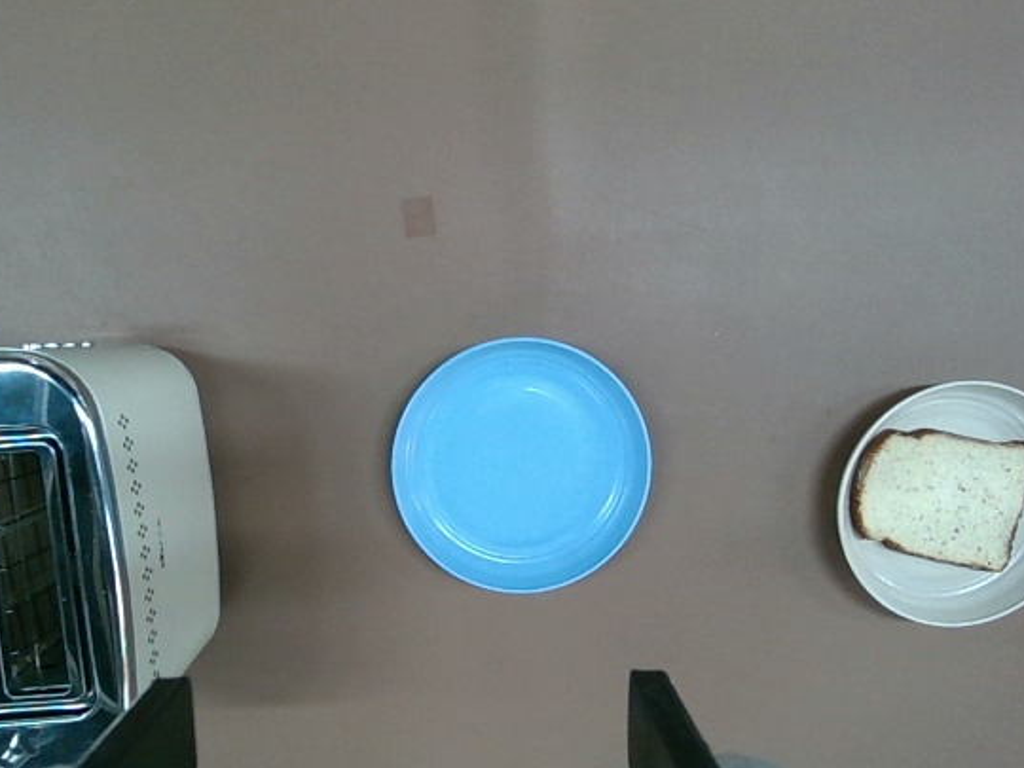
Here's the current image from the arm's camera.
1. How far away does the plate @ (522, 442) sit from the point where this was shot? Reply in plain English.
The camera's distance to the plate @ (522, 442) comes out to 0.577 m.
2. How far away does the toaster sit from the point where this was shot? Reply in plain English.
The camera's distance to the toaster comes out to 0.395 m.
3. Set the gripper width for the plate @ (522, 442): how wide is it? Reply in plain English.
The real-world width of the plate @ (522, 442) is close to 0.200 m.
